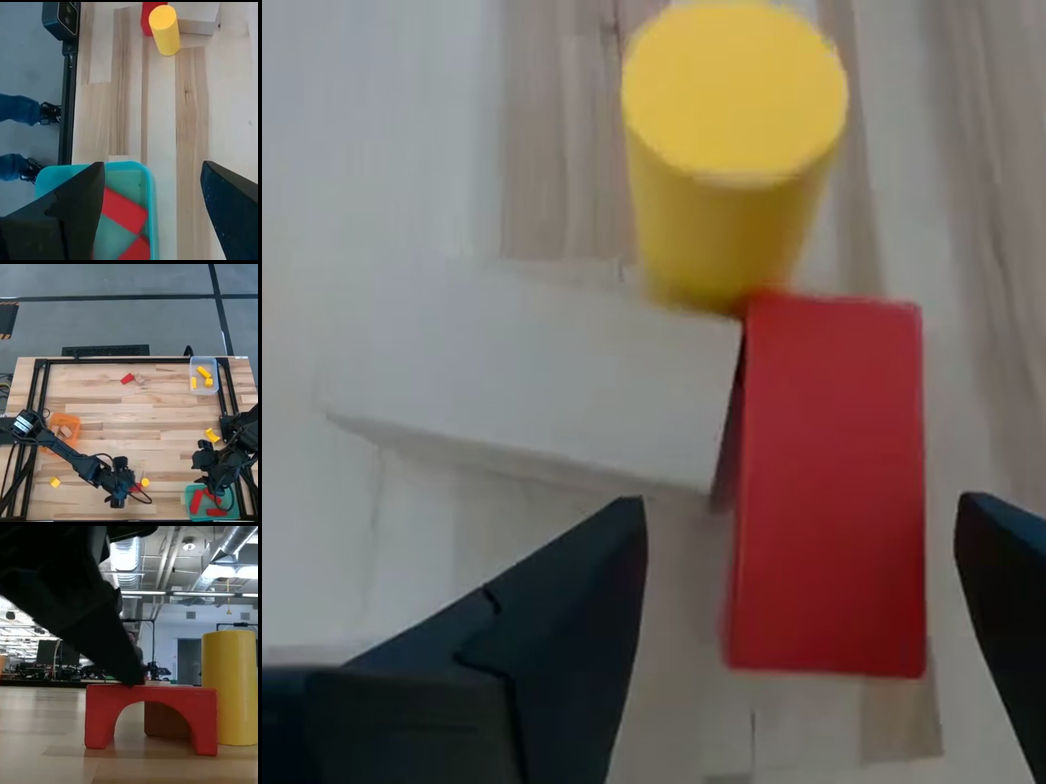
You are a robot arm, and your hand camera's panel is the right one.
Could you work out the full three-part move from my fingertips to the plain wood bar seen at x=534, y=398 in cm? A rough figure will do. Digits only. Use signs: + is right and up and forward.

[-4, +2, +1]

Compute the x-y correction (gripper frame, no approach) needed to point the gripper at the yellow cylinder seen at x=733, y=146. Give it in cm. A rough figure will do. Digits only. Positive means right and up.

[-1, +6]

